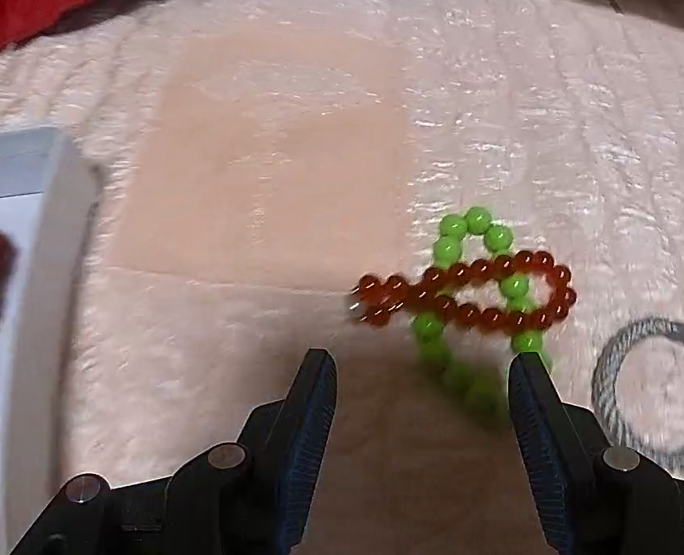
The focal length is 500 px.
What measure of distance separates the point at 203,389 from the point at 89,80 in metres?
0.17

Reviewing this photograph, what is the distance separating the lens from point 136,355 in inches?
5.91

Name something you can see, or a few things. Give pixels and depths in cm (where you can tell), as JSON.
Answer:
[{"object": "white tray", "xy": [50, 238], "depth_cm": 14.2}, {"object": "grey hair tie", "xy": [656, 403]}, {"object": "green bead bracelet", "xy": [475, 302]}]

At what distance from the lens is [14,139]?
0.16 m

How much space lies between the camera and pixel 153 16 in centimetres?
23.5

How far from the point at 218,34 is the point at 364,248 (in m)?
0.14

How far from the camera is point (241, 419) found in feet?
0.46

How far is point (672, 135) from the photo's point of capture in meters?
0.19

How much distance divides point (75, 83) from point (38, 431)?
173 mm

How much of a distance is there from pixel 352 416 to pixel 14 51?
289mm

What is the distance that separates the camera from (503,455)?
133 mm

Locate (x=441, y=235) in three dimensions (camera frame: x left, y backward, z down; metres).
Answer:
(-0.034, -0.168, -0.015)

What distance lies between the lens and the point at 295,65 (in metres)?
0.21

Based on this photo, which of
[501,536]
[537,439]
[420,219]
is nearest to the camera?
[537,439]

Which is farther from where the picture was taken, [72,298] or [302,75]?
[302,75]

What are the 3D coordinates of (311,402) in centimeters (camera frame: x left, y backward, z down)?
(0.7, -10.0, 2.6)

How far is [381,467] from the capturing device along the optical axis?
0.13m
